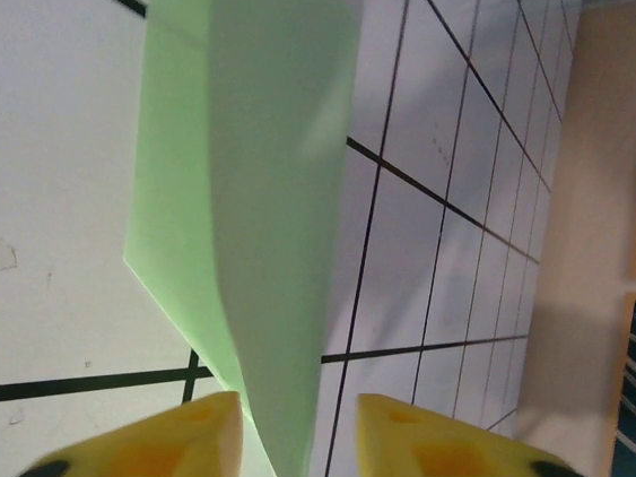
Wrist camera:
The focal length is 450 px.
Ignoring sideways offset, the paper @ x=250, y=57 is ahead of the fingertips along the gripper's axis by 9.3 cm.
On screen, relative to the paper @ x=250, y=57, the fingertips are lower.
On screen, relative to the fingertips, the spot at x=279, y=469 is lower.
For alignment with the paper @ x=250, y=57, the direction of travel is left.
